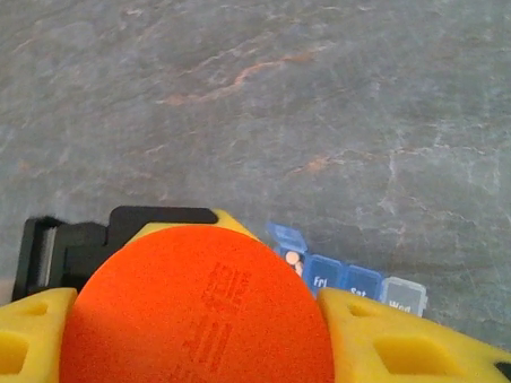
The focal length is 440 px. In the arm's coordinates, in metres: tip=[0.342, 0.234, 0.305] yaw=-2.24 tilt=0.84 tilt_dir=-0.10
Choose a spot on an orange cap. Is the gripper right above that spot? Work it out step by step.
Orange cap: at (192, 327)
Spot straight below the gripper: (399, 266)
Gap right in the image ≈ 0.008 m, after correcting for the viewing angle (in raw pixels, the point is left of the landing spot)
Gap up in the image ≈ 0.000 m
Image right, in the arm's axes = (cos(yaw), sin(yaw)) = (cos(-2.24), sin(-2.24)) = (-0.620, -0.784)
Image up, in the arm's axes = (-sin(yaw), cos(yaw)) = (0.784, -0.620)
Move = gap right × image right + gap up × image up = 0.008 × (-0.620, -0.784) + 0.000 × (0.784, -0.620) = (-0.005, -0.006) m
New position = tip + move = (0.342, 0.234) + (-0.005, -0.006) = (0.337, 0.228) m
Distance to move = √((-0.005)² + (-0.006)²) = 0.008 m
Lined up (within 0.02 m)? 0.008 < 0.02, so yes
